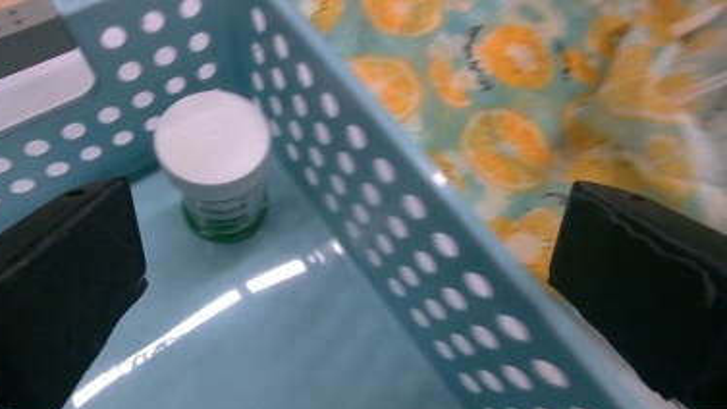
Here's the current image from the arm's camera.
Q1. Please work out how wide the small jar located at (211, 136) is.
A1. 3.5 cm

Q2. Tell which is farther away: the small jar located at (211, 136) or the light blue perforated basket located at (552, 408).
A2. the small jar

